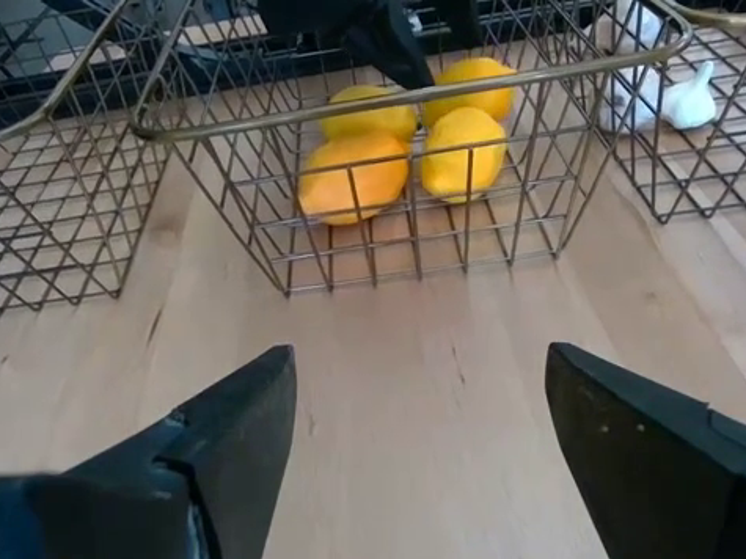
Input: Which side of the large yellow lemon located at <464, 126> needs a block so the garlic bulb located at <688, 101> can't slide sideways into it, right or left, from the camera's view?
Output: right
Input: With the gripper at the image centre, which of its sides is more likely to bump the garlic bulb located at <688, 101>, left or right?
Output: right
Input: Holding the large yellow lemon located at <464, 126> still, which way must the gripper be shifted, right or left as the camera sees it, to end up at the large yellow lemon located at <464, 126>?
Output: right
